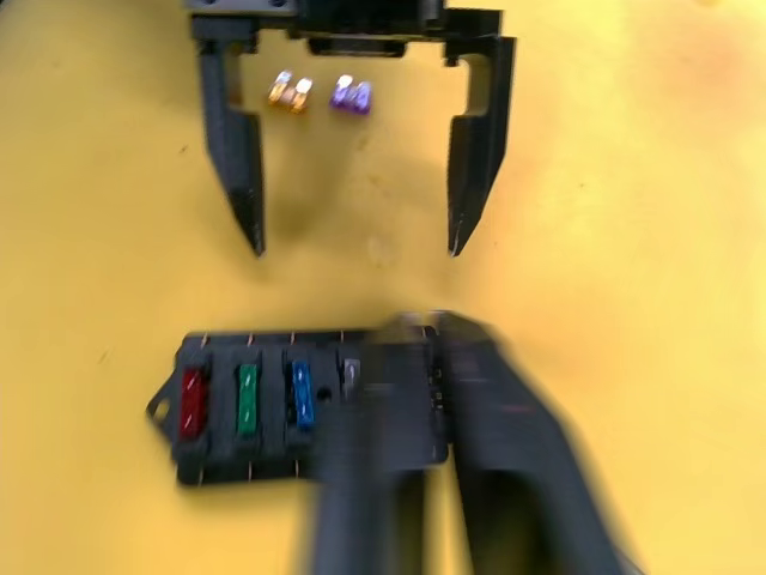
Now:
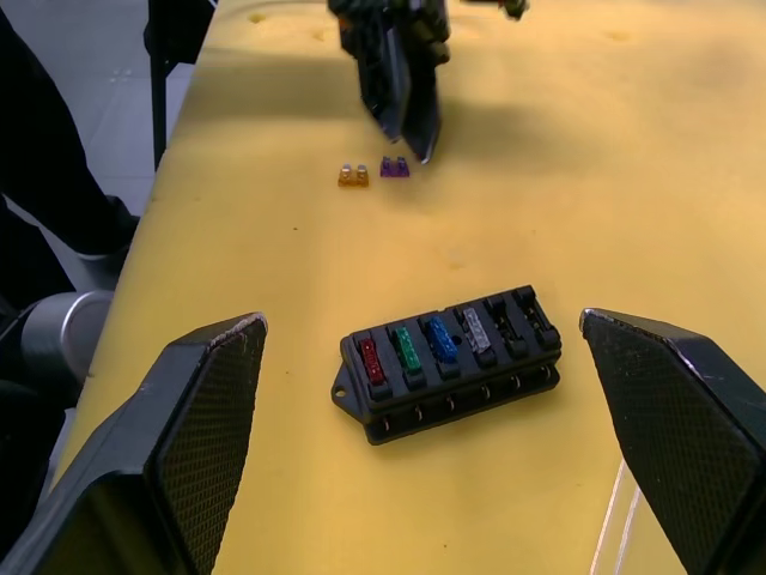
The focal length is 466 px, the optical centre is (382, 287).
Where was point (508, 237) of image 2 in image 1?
hidden
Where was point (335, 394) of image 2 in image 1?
[154, 409]
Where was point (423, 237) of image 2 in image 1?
[352, 211]
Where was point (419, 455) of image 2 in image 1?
[243, 511]
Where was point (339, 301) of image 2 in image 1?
[208, 272]
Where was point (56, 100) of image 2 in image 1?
out of view
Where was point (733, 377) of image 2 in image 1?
on the gripper
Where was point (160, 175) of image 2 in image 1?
out of view
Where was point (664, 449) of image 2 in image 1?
on the gripper
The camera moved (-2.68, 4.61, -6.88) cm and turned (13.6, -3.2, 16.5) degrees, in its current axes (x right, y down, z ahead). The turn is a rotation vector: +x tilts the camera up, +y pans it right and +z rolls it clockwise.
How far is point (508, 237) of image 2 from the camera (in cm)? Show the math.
Same point in image 1: hidden, so can't triangulate
Estimated depth: about 26.8 cm
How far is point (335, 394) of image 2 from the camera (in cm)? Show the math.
Same point in image 1: (154, 409)
Lens distortion: small
Corrected for the turn = (154, 409) rotated by (-13.6, 3.2, -16.5) degrees = (226, 596)
Parallax in y = 596 - 394 = 202 px
Pixels from centre = 596 - 287 = 309 px
Depth = (focal length * move down - pixels from centre * move ahead) / parallax = (466 * 4.61 - 309 * (-6.88)) / 202 = (2148.26 - (-2125.92)) / 202 = 4274.18 / 202 = 21.2 cm
